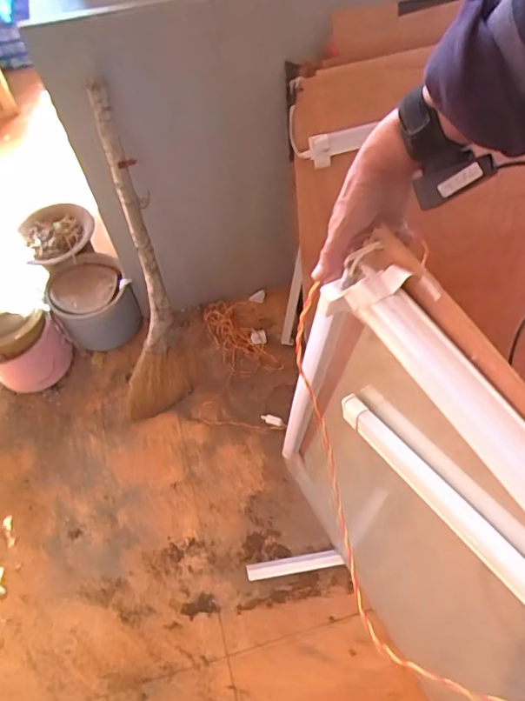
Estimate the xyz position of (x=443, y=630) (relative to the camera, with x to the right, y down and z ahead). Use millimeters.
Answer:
(363, 560, 996)

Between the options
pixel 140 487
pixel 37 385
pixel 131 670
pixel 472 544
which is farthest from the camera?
pixel 37 385

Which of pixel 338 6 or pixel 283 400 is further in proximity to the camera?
pixel 283 400

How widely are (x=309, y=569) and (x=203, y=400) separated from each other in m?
0.474

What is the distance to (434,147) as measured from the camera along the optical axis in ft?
1.486

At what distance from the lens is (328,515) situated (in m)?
1.046

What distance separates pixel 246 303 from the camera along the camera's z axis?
1354mm

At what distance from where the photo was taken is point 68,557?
1101 millimetres

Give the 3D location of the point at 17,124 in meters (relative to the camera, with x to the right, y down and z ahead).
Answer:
(-0.860, -0.793, 1.746)

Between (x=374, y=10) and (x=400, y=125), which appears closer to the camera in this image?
(x=400, y=125)

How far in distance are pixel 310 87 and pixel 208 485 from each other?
85.5 centimetres

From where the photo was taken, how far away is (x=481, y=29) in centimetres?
36.2

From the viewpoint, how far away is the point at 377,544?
1101 mm

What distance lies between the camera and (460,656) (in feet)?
3.154

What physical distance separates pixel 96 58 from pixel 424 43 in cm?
57.7

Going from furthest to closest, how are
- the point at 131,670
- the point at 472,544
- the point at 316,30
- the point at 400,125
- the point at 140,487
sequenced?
1. the point at 140,487
2. the point at 131,670
3. the point at 316,30
4. the point at 472,544
5. the point at 400,125

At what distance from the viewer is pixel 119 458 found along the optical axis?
119.5 centimetres

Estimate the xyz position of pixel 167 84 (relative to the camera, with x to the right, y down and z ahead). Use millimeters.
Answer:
(-174, -485, 908)

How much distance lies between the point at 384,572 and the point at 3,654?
80.7cm

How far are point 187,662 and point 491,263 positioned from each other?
1.031m

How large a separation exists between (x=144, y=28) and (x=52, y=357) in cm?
77.7

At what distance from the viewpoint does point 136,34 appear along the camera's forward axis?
77.5 cm

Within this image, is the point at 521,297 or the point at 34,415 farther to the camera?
the point at 34,415
